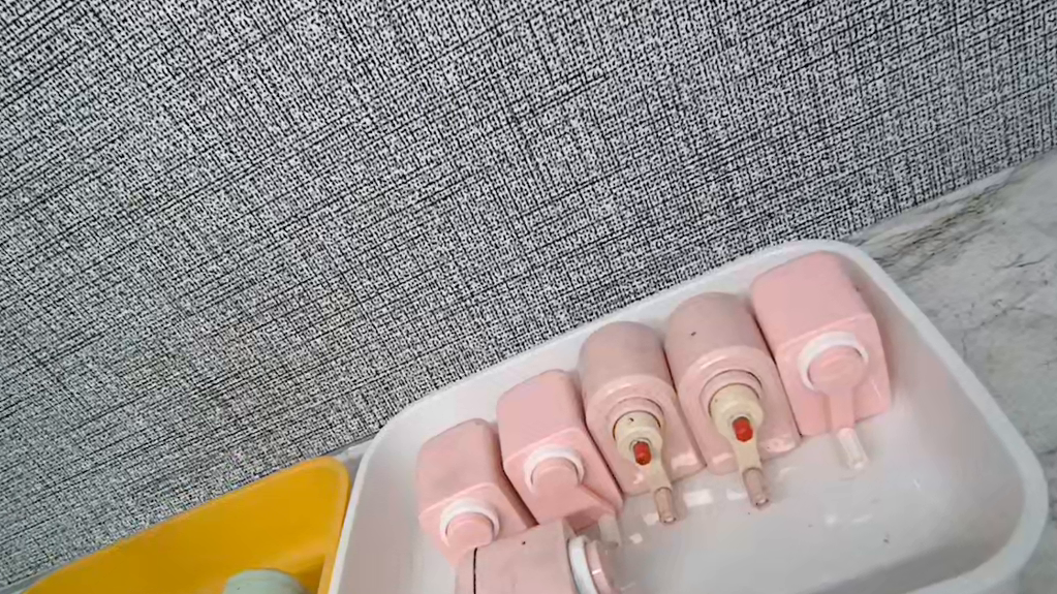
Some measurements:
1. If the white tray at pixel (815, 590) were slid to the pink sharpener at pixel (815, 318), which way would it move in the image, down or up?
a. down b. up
b
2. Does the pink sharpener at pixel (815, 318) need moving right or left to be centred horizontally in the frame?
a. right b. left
b
